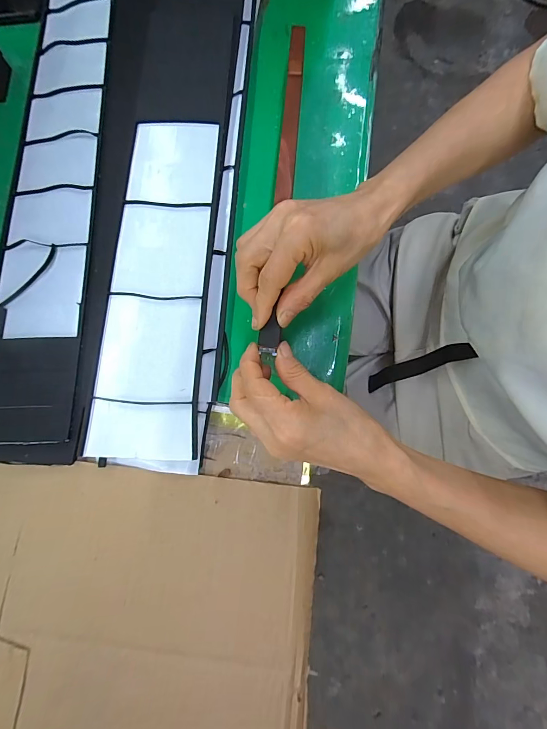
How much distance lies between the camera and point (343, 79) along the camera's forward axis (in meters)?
0.381

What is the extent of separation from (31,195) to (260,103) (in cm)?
27.1

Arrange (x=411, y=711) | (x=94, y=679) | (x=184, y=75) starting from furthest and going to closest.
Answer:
(x=411, y=711) > (x=184, y=75) > (x=94, y=679)

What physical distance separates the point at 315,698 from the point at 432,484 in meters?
0.987

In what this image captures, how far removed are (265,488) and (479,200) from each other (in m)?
0.390

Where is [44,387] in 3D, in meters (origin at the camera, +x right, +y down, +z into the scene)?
(-0.211, 0.018, 0.324)

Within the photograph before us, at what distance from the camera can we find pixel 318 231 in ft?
0.728

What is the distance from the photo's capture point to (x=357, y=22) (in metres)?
0.396

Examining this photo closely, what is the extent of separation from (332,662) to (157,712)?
816 millimetres

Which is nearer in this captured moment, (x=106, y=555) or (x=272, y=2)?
(x=106, y=555)

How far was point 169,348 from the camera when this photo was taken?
327mm

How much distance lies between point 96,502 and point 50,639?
0.107 meters

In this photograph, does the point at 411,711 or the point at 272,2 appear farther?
the point at 411,711

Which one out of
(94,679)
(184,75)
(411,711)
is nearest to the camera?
(94,679)

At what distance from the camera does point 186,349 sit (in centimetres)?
32.8

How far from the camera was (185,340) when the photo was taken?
329 mm

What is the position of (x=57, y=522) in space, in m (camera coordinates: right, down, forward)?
(-0.189, 0.136, 0.316)

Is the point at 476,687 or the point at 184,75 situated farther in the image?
the point at 476,687

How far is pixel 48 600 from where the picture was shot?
0.307 meters

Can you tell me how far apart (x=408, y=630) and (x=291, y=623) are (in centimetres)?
81.3

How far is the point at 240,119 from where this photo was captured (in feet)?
1.226

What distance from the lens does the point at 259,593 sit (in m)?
0.312

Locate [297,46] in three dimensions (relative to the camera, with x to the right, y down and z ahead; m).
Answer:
(0.024, -0.327, 0.336)
